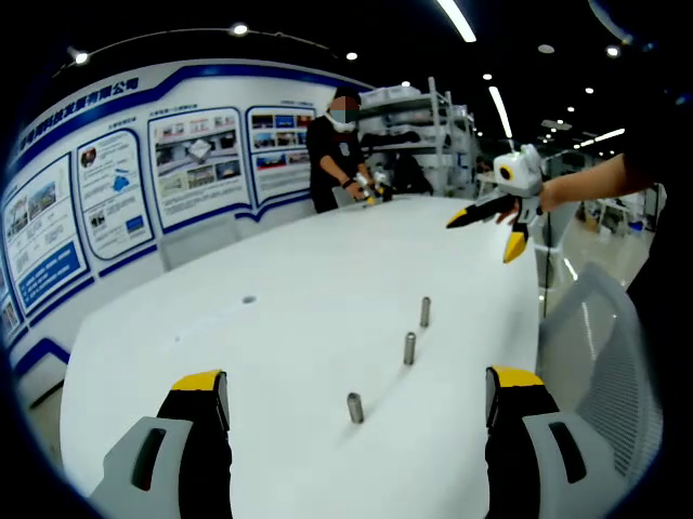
Out of pixel x=266, y=233 and pixel x=214, y=143, closest to the camera is pixel x=266, y=233.
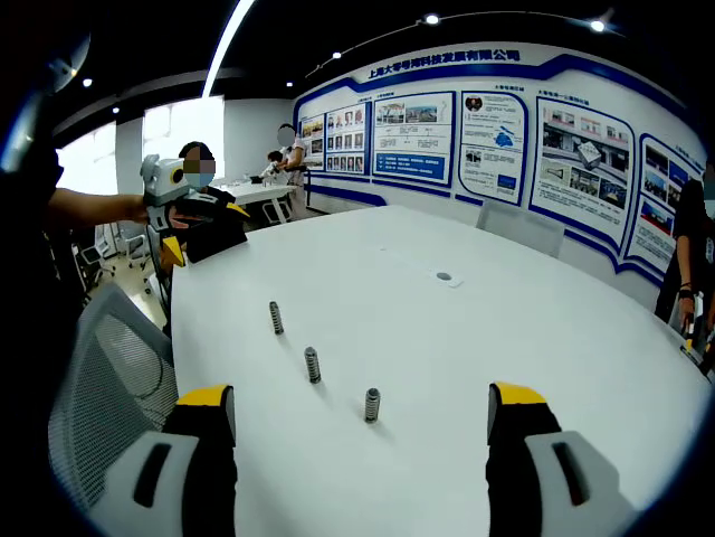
Out of pixel x=467, y=407 and pixel x=440, y=368, closest to the camera is pixel x=467, y=407.
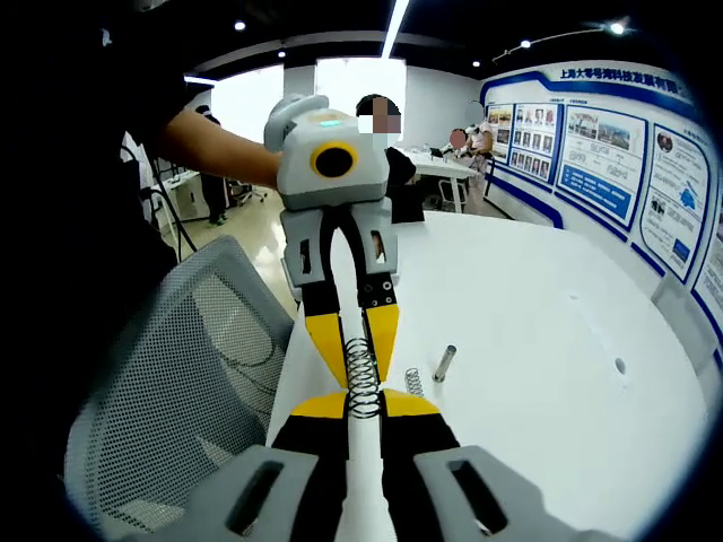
Out of pixel x=369, y=289 and pixel x=402, y=103, closest to the camera is pixel x=369, y=289.
